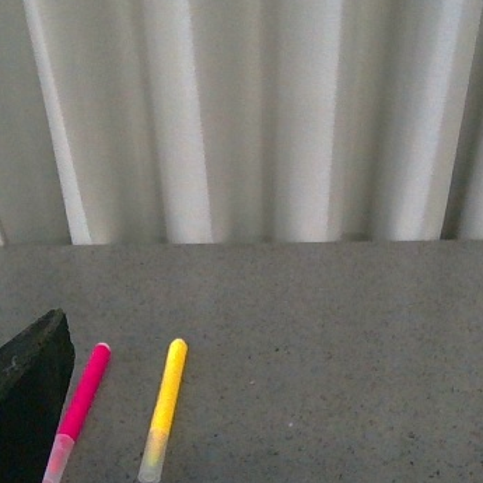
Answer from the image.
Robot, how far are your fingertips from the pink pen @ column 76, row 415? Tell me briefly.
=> The pink pen @ column 76, row 415 is located 38.3 cm from the end effector's fingertips.
